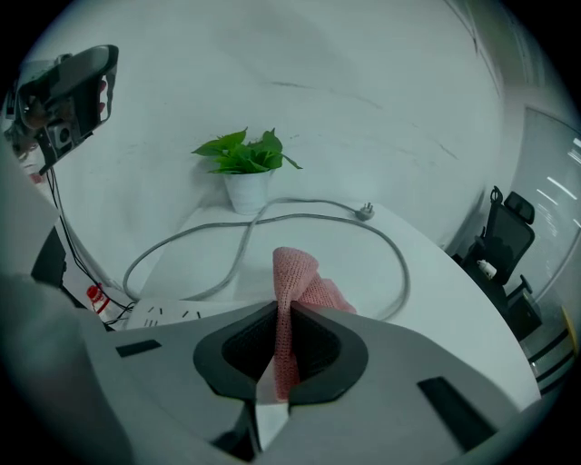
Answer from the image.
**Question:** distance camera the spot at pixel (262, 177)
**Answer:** around 270 mm

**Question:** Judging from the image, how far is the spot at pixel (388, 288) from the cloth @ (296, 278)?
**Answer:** around 163 mm

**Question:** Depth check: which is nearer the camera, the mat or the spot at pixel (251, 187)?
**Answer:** The camera can't see the mat from here.

